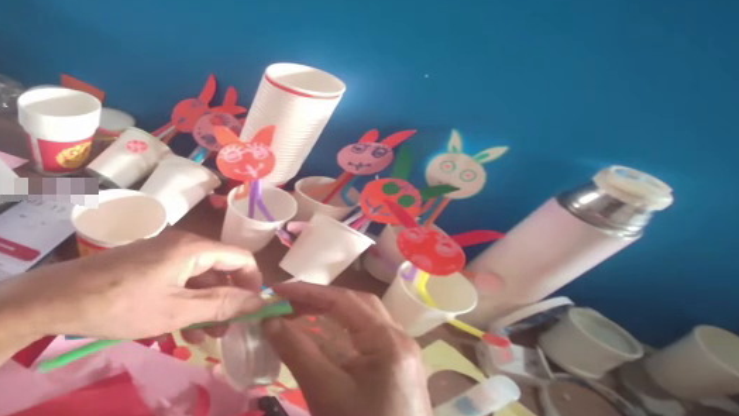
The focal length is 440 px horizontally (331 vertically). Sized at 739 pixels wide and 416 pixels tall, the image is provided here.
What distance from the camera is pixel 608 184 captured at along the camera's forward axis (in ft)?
1.189

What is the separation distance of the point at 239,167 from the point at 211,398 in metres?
0.240

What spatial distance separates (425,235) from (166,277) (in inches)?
8.75

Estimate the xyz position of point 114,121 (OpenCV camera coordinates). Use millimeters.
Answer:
(-302, -134, 464)

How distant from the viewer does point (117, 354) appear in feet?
1.037

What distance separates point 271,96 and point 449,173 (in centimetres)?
19.4

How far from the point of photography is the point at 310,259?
1.360 ft

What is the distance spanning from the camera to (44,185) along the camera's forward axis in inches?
15.79

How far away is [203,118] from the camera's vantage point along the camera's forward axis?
1.431 ft

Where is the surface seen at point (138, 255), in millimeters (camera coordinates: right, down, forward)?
(-107, 30, 195)

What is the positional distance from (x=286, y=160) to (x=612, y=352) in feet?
1.190

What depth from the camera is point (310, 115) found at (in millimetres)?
384

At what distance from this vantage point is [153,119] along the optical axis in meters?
0.483

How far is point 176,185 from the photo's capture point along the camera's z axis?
1.310 ft

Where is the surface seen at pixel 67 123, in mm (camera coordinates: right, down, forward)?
(-296, -107, 374)

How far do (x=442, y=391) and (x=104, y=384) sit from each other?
0.274 meters

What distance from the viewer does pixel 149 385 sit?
1.015ft
